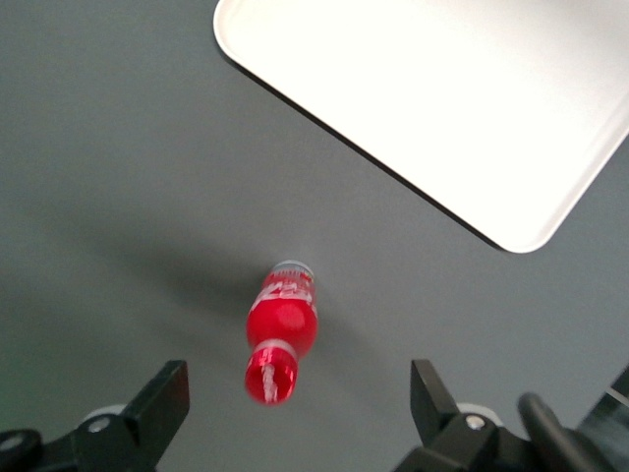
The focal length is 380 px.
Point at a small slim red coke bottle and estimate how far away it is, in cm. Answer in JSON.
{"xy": [282, 314], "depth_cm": 23.9}
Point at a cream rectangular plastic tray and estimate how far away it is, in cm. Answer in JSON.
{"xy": [492, 102], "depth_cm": 34.2}
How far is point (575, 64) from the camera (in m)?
0.339
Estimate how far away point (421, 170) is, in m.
0.348
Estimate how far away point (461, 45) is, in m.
0.333
